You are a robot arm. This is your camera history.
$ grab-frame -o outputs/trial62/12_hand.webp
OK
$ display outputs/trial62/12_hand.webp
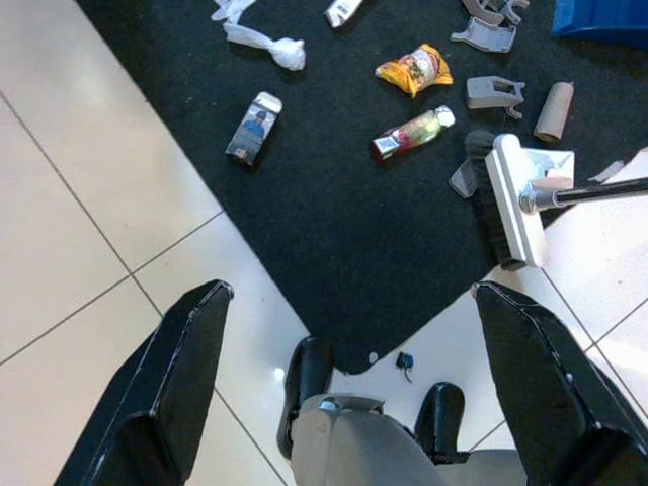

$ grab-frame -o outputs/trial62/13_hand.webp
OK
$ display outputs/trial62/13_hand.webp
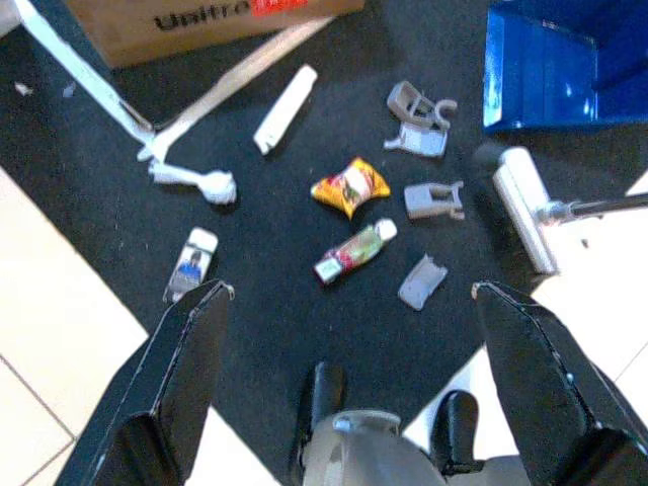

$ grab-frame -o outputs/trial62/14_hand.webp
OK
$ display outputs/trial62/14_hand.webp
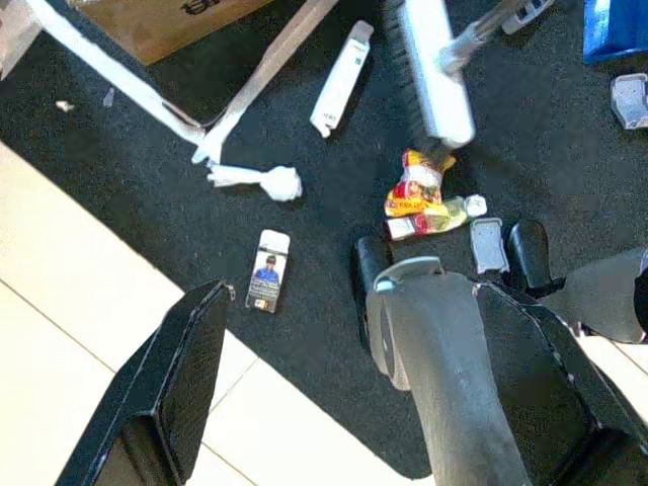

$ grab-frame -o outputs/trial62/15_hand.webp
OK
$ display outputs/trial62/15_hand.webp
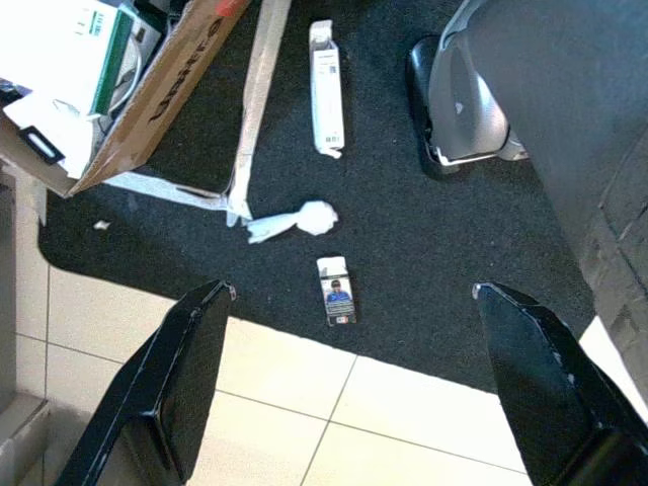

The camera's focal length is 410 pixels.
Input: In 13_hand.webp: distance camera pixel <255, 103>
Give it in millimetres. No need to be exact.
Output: I'd say 710mm.
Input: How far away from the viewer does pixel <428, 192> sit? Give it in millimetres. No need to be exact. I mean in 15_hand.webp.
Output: Close to 616mm.
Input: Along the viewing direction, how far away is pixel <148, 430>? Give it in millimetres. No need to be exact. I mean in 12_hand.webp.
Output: The depth is 67mm.
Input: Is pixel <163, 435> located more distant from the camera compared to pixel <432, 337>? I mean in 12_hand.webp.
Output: No.
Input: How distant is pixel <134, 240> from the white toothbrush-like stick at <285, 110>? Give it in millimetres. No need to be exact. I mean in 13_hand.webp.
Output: Roughly 328mm.
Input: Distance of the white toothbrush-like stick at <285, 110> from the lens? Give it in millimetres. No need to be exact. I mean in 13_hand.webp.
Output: It's roughly 687mm from the lens.
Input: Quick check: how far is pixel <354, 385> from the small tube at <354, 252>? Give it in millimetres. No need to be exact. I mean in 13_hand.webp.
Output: About 222mm apart.
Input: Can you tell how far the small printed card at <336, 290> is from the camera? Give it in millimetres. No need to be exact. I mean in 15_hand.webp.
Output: It's roughly 670mm from the lens.
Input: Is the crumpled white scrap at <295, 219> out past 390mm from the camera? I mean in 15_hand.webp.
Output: Yes.
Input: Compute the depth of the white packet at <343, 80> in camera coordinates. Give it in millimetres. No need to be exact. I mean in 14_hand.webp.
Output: About 598mm from the camera.
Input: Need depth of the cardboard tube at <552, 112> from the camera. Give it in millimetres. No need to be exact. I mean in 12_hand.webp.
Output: Estimated at 733mm.
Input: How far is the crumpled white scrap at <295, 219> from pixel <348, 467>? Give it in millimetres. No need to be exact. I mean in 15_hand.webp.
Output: ~603mm
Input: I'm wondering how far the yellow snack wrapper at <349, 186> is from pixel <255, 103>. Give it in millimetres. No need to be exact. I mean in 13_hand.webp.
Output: Roughly 223mm.
